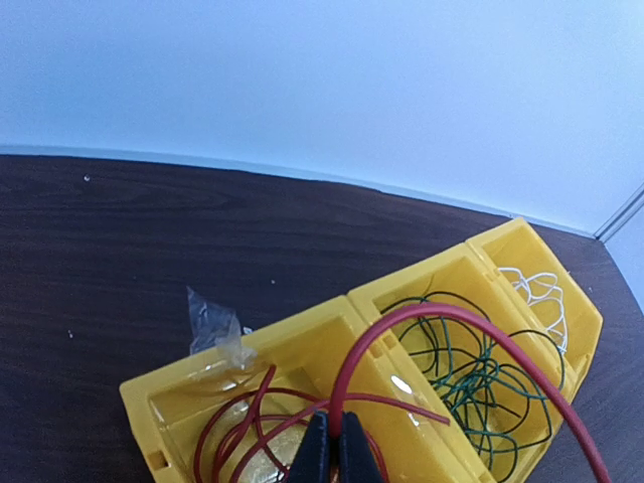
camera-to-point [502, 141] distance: 391 millimetres
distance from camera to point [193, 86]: 281 millimetres
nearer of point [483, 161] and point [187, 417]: point [187, 417]
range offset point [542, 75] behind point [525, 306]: 96 millimetres
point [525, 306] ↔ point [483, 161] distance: 263 millimetres
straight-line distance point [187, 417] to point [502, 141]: 451 millimetres
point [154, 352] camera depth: 195 millimetres
